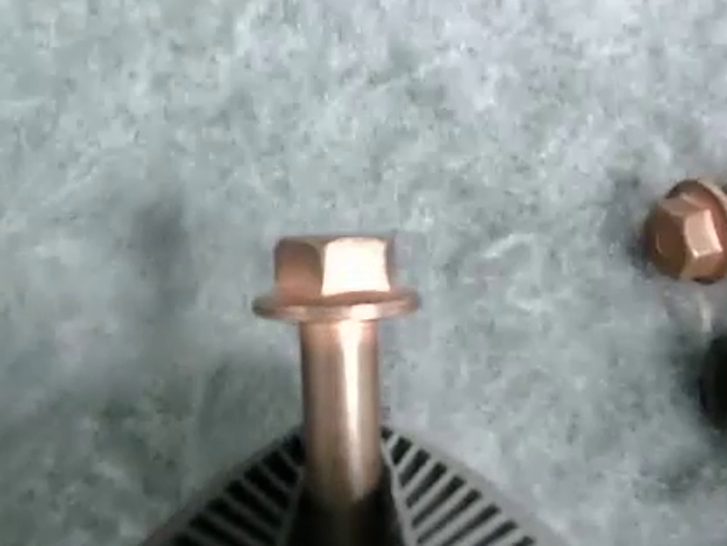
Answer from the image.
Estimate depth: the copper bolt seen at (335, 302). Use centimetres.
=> The distance from the camera to the copper bolt seen at (335, 302) is 10.4 centimetres.
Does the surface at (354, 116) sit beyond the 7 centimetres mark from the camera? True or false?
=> true
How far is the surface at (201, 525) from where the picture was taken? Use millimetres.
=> The estimated depth of the surface at (201, 525) from the camera is 102 millimetres.
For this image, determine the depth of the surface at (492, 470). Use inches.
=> Looking through the camera, the surface at (492, 470) is about 5.7 inches away.
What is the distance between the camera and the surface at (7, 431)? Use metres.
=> The camera is separated from the surface at (7, 431) by 0.140 metres.
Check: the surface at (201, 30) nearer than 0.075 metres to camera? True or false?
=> false
